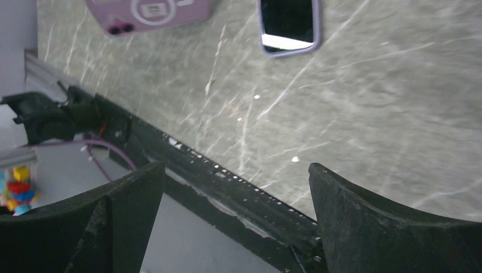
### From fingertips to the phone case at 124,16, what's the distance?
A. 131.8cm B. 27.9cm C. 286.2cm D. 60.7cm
B

